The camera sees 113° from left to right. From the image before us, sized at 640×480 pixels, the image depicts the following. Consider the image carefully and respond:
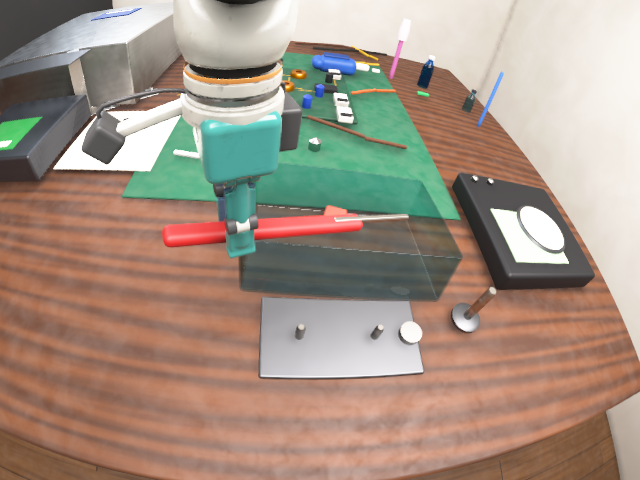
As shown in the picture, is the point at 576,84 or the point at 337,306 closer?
the point at 337,306

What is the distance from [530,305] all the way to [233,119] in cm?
80.8

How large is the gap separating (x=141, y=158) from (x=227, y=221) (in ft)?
2.40

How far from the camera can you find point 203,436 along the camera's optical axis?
42.2 cm

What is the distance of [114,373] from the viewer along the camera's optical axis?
453mm

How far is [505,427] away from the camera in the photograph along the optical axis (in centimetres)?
48.5

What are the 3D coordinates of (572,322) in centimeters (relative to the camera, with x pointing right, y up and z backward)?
(67.7, -22.1, -67.0)

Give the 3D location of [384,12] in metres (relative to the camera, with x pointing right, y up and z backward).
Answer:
(0.531, 1.873, -2.191)

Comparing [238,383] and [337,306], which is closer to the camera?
[238,383]

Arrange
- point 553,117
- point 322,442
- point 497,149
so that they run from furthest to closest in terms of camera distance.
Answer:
point 553,117, point 497,149, point 322,442

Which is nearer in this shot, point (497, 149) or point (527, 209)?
point (527, 209)

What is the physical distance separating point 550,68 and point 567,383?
91.38 inches

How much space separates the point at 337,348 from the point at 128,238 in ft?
1.66

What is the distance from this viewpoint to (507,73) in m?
2.28

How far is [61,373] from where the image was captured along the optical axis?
422mm

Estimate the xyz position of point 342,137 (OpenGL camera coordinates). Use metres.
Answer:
(0.072, 0.329, -1.008)

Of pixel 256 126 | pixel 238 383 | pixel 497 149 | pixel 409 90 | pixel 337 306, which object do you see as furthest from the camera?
pixel 409 90

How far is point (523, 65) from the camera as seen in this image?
205.8cm

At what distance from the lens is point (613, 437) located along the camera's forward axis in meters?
1.07

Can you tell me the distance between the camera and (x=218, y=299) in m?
0.59

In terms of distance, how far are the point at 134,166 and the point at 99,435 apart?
672 millimetres

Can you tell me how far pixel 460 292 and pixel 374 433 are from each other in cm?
37.4

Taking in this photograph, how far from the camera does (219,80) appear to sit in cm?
15.9
